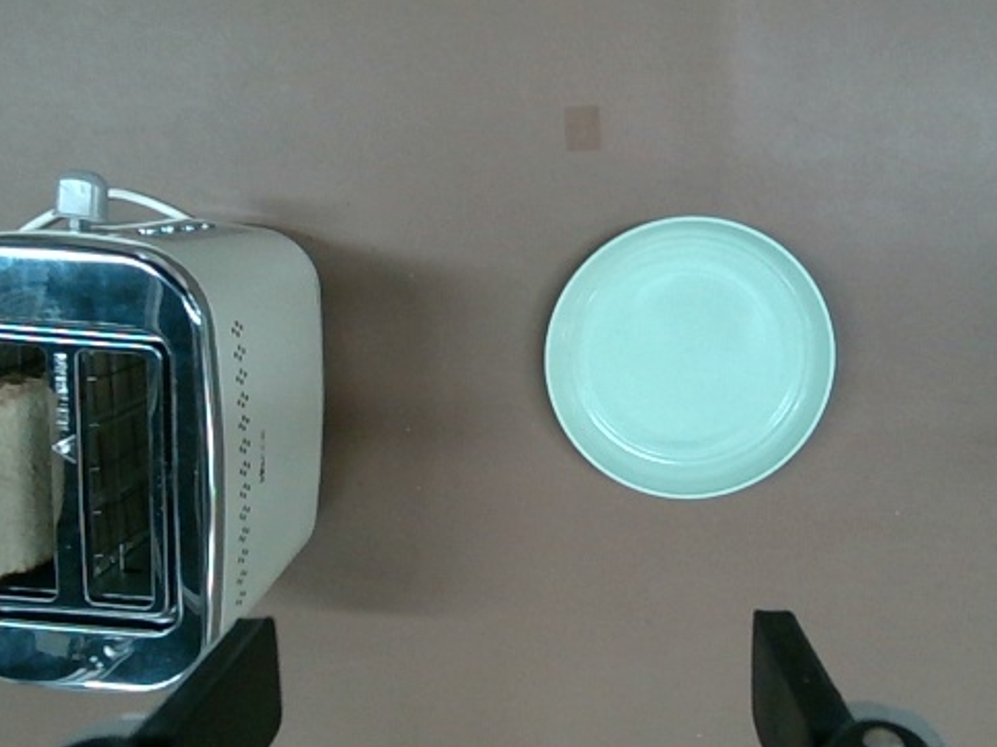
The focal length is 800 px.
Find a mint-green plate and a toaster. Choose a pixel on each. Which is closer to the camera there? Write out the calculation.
Mint-green plate: pixel (689, 354), depth ≈ 56.9 cm
Toaster: pixel (257, 425), depth ≈ 45.6 cm
Comparison: 45.6 < 56.9
Closer: toaster
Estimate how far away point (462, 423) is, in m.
0.589
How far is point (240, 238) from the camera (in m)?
0.491
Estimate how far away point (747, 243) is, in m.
0.546
